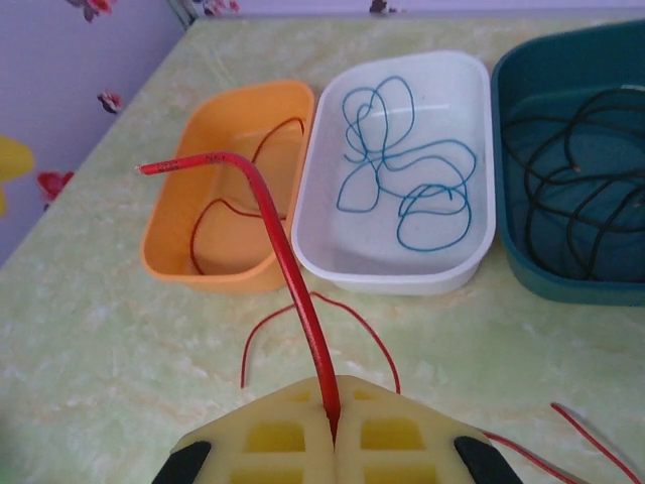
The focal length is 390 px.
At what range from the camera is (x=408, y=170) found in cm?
40.6

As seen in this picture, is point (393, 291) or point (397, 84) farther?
point (397, 84)

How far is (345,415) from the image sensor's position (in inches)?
2.82

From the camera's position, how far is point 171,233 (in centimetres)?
42.0

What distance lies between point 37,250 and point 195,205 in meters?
0.271

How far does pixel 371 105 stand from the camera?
1.439 ft

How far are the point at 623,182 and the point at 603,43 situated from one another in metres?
0.125

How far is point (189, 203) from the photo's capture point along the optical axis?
450mm

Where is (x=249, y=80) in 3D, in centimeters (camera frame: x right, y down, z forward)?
(-11.1, -23.9, 57.4)

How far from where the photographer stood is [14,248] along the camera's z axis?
628 millimetres

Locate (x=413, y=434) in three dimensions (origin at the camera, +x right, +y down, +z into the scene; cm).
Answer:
(1.6, 3.4, 7.0)

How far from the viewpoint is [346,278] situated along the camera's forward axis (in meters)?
0.301

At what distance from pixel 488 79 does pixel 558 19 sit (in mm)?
190

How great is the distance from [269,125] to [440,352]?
1.100ft

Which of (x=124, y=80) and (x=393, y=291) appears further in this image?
(x=124, y=80)

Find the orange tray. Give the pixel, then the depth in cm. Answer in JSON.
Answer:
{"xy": [172, 216], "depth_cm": 42.4}

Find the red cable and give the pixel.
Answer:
(293, 273)

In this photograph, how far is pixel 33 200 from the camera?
2.079 feet
